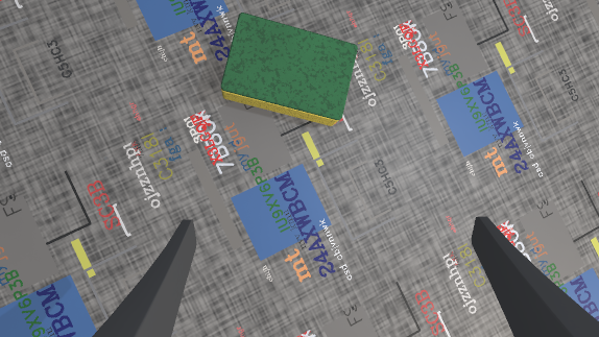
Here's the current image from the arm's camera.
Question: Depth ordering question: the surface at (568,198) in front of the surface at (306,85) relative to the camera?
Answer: No.

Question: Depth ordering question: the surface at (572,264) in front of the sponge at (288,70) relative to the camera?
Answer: No.

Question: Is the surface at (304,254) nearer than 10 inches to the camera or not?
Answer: No.

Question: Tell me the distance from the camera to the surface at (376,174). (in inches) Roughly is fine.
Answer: 15 inches.

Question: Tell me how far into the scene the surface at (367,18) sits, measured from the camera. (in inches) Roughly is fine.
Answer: 15 inches.

